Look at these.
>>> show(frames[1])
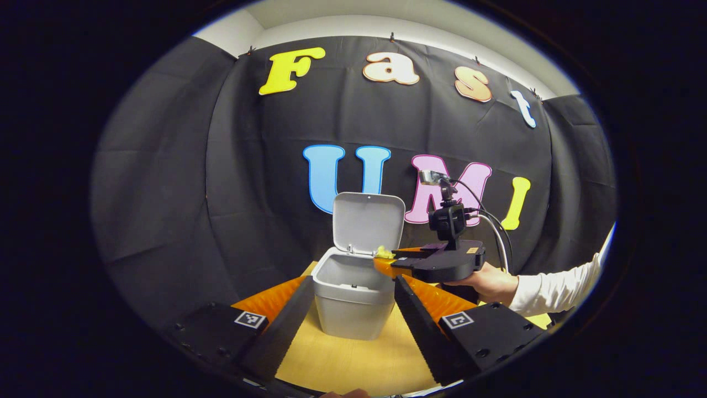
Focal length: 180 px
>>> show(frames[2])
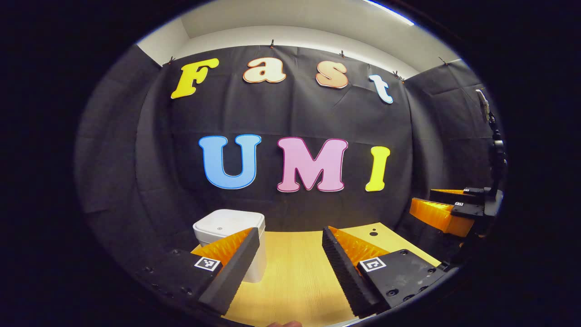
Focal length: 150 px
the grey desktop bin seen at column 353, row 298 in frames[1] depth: 33.7 centimetres
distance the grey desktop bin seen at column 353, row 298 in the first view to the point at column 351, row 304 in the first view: 2.8 centimetres
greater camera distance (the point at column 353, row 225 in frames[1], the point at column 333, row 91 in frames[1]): the point at column 333, row 91 in frames[1]
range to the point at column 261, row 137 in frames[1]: 65.5 centimetres
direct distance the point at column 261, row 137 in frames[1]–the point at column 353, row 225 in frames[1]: 59.2 centimetres
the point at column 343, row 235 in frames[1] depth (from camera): 51.8 centimetres
